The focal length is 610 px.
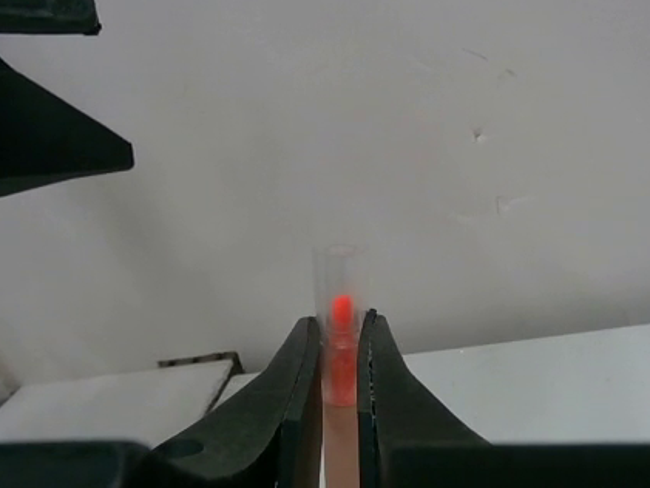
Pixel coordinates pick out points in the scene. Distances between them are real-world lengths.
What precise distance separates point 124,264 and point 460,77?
355mm

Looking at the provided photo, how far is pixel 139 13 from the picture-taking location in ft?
1.562

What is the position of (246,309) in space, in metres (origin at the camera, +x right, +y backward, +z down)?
(-0.074, -0.584, 0.062)

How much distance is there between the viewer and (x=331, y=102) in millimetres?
473

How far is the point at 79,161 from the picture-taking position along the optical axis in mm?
277

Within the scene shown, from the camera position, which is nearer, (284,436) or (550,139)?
(284,436)

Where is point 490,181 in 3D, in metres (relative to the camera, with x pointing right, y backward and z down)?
(0.130, -0.471, -0.049)

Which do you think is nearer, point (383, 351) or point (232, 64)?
point (383, 351)

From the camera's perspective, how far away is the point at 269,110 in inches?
19.19

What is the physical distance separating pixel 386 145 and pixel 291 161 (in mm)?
80

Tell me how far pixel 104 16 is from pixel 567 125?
363 mm

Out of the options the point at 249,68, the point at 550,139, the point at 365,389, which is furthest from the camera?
the point at 249,68

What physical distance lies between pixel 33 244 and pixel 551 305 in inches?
19.15

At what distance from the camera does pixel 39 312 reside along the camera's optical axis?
64.7 cm

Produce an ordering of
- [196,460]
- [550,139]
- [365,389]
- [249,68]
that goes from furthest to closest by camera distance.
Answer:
[249,68] > [550,139] > [365,389] > [196,460]

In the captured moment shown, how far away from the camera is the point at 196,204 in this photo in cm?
54.3

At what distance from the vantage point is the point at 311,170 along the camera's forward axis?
1.648ft

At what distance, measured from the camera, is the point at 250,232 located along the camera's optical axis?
54.3 centimetres

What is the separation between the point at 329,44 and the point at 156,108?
0.513 ft

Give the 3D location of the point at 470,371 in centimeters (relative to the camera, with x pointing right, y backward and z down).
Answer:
(11.6, -48.1, 10.2)

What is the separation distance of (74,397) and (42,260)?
14.8 centimetres

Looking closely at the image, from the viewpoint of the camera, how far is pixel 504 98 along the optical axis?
0.441m

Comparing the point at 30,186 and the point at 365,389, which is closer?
the point at 365,389
